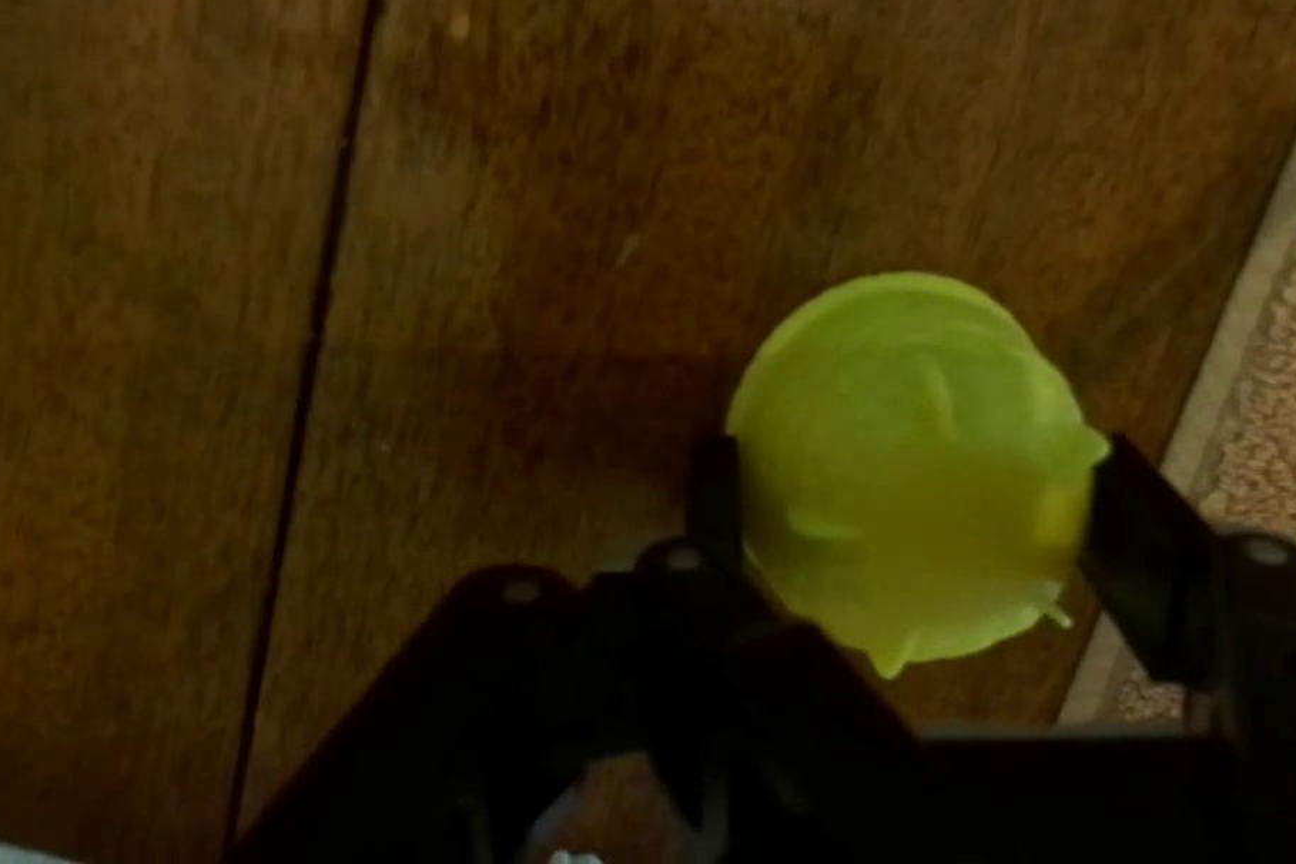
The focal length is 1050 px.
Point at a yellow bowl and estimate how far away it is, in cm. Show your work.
Position in the image: (923, 448)
Edges: (853, 281), (978, 650)
Apparent size = sqrt((978 - 853)**2 + (650 - 281)**2) = 390 px
Actual size ~ 5.7 cm
Distance from the camera = focal length * actual size / apparent size = 1050 * 5.7 / 390 = 15.3 cm
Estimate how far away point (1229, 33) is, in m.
0.164
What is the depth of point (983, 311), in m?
0.158
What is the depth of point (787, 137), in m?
0.162
